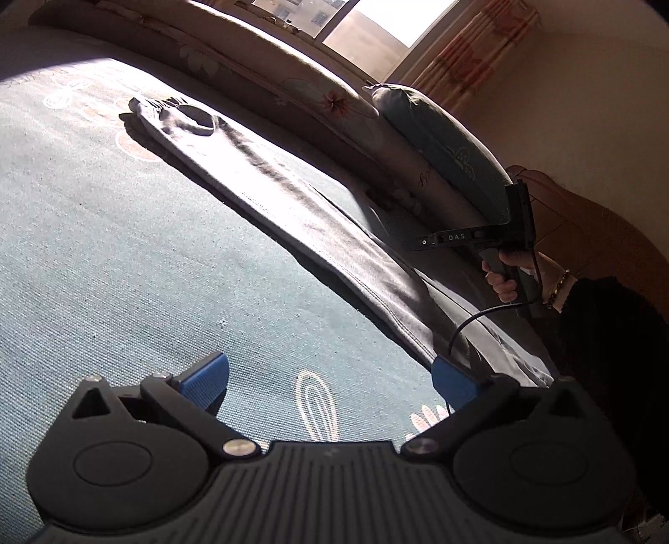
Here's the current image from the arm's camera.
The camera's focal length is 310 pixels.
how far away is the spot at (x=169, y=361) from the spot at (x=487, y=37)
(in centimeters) about 279.8 cm
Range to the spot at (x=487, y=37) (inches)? about 64.9 in
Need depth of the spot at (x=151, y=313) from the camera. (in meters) about 0.143 m
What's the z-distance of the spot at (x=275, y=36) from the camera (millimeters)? about 1699 mm
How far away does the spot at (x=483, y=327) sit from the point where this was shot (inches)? about 18.9 in
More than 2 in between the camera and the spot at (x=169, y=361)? yep
